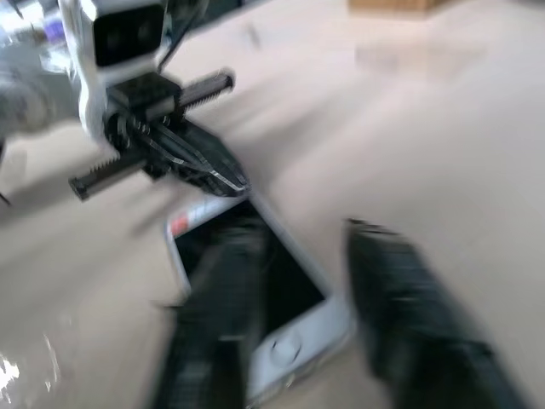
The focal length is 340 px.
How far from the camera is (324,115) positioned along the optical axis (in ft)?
0.827

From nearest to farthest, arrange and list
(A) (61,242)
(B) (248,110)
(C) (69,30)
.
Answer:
(C) (69,30), (A) (61,242), (B) (248,110)

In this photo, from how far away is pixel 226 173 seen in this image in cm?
17.0

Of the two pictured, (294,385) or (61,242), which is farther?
(61,242)

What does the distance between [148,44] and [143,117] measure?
1.64 inches

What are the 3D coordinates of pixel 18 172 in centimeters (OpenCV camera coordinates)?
(-24.6, -3.1, 32.7)

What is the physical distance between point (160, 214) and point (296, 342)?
0.441 feet

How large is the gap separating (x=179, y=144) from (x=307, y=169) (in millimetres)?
78

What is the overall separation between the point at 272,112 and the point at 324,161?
0.091m

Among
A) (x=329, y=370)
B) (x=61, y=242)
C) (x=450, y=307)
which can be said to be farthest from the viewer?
(x=61, y=242)

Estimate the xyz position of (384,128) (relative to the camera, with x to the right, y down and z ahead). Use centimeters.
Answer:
(7.5, -4.9, 21.7)

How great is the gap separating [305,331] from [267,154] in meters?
0.140

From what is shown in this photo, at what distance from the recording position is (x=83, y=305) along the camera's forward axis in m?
0.180

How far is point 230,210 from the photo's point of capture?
0.648 feet

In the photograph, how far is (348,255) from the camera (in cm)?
8.8

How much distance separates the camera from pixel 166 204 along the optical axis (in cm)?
22.5

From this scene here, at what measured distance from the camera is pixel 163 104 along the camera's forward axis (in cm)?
19.4

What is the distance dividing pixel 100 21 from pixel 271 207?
12.7cm

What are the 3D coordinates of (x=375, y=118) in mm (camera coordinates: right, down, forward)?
(73, -58, 227)

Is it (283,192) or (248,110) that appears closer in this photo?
(283,192)

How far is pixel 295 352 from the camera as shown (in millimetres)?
118

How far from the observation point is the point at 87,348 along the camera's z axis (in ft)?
0.521

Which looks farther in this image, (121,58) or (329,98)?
(329,98)
